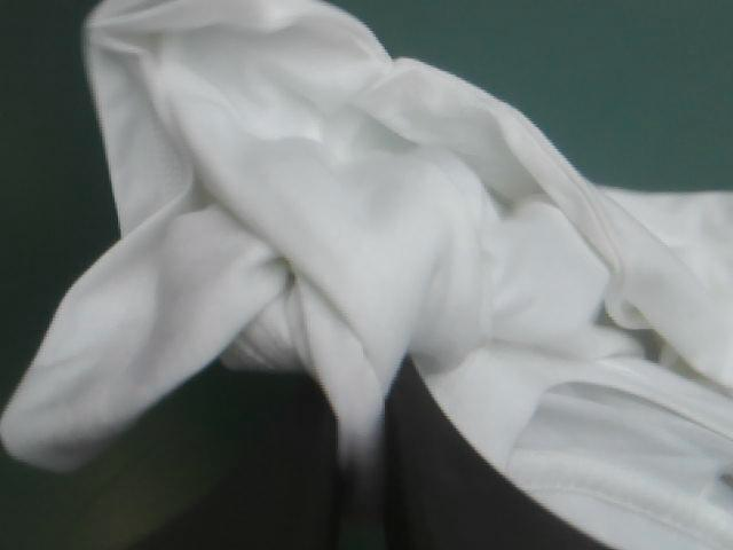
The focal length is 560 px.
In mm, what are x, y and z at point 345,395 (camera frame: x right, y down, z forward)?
(-3, 26, 97)

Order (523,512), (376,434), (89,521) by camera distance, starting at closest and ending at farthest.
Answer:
(523,512) → (376,434) → (89,521)

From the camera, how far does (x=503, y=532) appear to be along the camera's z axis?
61 mm

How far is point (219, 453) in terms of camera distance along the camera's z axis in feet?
0.966

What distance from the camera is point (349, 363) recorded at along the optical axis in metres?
0.098

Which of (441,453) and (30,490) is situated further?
(30,490)

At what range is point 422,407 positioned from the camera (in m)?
0.093

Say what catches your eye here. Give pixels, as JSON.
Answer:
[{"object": "cloth", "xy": [378, 229]}]

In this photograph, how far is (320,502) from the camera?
0.225ft

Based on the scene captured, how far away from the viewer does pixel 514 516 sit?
0.211ft

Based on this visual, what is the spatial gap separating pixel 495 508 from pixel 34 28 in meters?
0.334

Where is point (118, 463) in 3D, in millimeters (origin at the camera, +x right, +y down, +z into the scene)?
(-125, 111, 293)

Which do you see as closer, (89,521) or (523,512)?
(523,512)

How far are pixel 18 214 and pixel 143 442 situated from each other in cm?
13.5

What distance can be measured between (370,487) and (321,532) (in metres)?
0.041

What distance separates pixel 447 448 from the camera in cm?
8.1

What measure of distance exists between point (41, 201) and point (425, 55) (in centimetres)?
21.3

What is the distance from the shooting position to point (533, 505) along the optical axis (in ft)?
0.221
